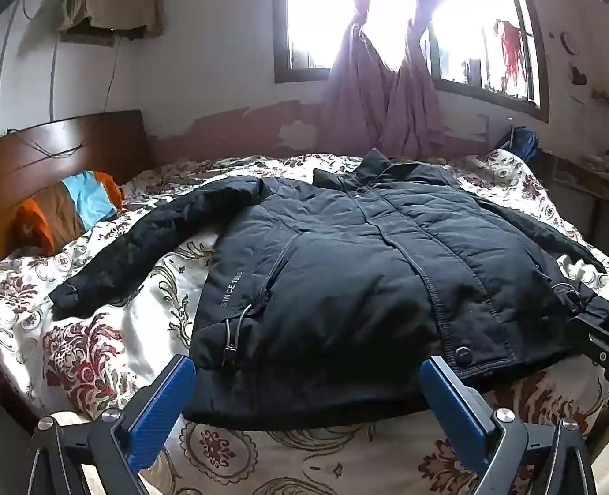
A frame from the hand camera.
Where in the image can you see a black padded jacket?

(x=356, y=260)

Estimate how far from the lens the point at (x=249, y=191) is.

40 centimetres

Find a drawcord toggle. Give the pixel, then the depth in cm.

(x=231, y=350), 18 centimetres

